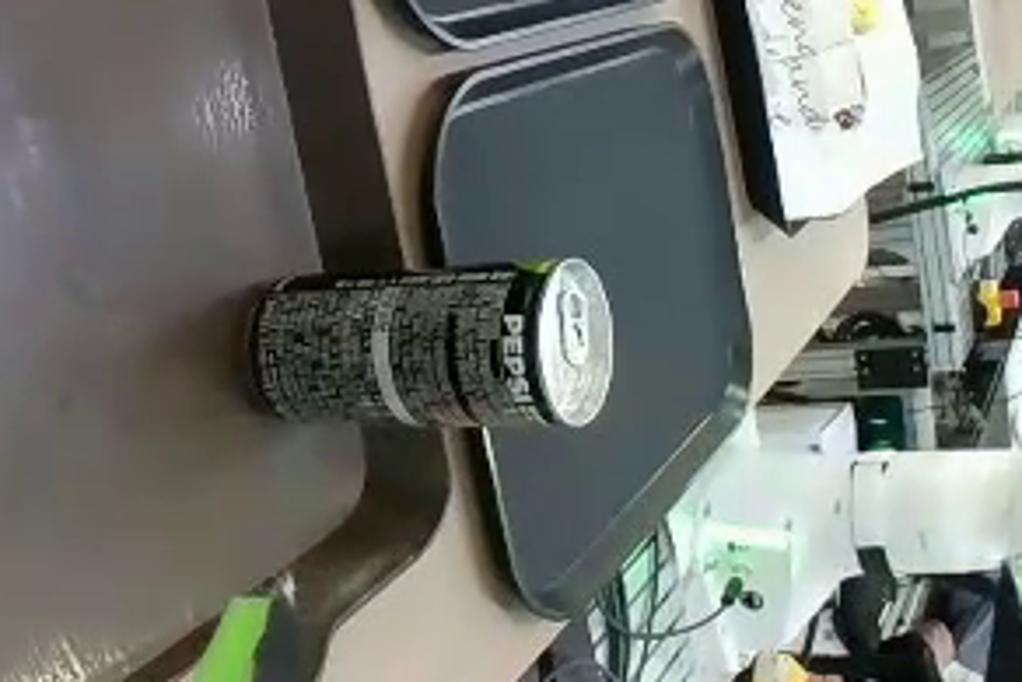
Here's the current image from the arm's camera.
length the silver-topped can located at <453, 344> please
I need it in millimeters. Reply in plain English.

121 mm.

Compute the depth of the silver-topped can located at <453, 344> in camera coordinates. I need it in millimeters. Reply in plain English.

Depth: 380 mm.

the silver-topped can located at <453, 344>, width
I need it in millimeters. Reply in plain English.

Best guess: 48 mm.

